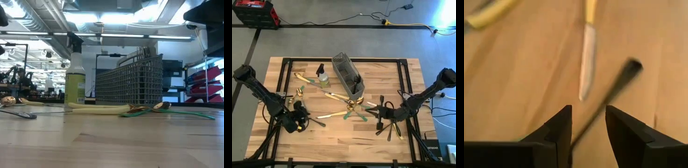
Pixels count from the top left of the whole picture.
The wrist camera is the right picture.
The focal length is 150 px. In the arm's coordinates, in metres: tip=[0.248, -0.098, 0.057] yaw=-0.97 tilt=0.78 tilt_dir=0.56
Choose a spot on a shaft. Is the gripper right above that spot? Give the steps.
Shaft: pixel (578, 137)
Spot straight below the gripper: (577, 128)
Gap right in the image ≈ 0.000 m
Gap up in the image ≈ -0.010 m
Image right, in the arm's axes = (cos(yaw), sin(yaw)) = (cos(-0.97), sin(-0.97)) = (0.565, -0.825)
Image up, in the arm's axes = (-sin(yaw), cos(yaw)) = (0.825, 0.565)
Move = gap right × image right + gap up × image up = 0.000 × (0.565, -0.825) + (-0.010) × (0.825, 0.565) = (-0.008, -0.006) m
Target = tip + move = (0.248, -0.098) + (-0.008, -0.006) = (0.240, -0.104) m
Length of the move = √((-0.008)² + (-0.006)²) = 0.010 m
Lined up (within 0.02 m)? 0.010 < 0.02, so yes
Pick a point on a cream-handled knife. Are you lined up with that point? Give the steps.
Cream-handled knife: pixel (586, 61)
Spot straight below the gripper: (577, 128)
Gap right in the image ≈ 0.013 m
Gap up in the image ≈ 0.091 m
Image right, in the arm's axes = (cos(yaw), sin(yaw)) = (cos(-0.97), sin(-0.97)) = (0.565, -0.825)
Image up, in the arm's axes = (-sin(yaw), cos(yaw)) = (0.825, 0.565)
Move = gap right × image right + gap up × image up = 0.013 × (0.565, -0.825) + 0.091 × (0.825, 0.565) = (0.082, 0.041) m
Target = tip + move = (0.248, -0.098) + (0.082, 0.041) = (0.330, -0.057) m
Length of the move = √(0.082² + 0.041²) = 0.092 m
Lined up (within 0.02 m)? 0.092 ≥ 0.02, so no
